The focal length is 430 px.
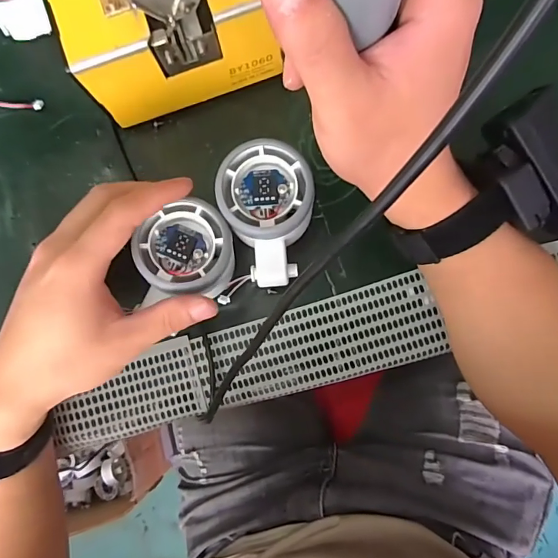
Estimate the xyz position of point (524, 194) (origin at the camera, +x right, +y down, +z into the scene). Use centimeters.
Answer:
(11.4, -3.9, 20.6)

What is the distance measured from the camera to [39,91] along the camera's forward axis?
1.029 feet

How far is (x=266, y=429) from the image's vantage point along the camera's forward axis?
0.472m

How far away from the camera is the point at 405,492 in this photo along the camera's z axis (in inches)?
16.92

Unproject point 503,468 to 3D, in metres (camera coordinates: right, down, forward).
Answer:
(0.239, 0.202, 0.446)

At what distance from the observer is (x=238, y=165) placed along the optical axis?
262mm

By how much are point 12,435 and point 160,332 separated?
0.099m

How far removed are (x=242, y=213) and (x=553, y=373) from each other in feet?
0.658

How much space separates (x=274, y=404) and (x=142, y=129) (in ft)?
1.034

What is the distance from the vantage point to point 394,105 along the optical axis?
6.81 inches

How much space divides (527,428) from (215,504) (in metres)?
0.335

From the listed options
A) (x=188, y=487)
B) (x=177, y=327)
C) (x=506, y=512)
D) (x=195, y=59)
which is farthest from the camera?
(x=188, y=487)

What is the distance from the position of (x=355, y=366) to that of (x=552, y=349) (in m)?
0.115

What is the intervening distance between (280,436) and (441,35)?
0.410 m

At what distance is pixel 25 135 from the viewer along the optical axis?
0.316 m

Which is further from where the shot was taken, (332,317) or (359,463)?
(359,463)

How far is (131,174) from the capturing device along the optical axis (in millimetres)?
316

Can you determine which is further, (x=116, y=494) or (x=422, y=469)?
(x=116, y=494)

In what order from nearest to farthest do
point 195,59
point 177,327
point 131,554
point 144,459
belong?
point 177,327, point 195,59, point 144,459, point 131,554

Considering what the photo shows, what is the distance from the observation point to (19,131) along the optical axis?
0.317 meters

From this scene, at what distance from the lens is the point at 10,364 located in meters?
0.228

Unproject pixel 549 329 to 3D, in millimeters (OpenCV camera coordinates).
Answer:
(150, 29, 239)

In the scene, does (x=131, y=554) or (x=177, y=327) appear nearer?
(x=177, y=327)
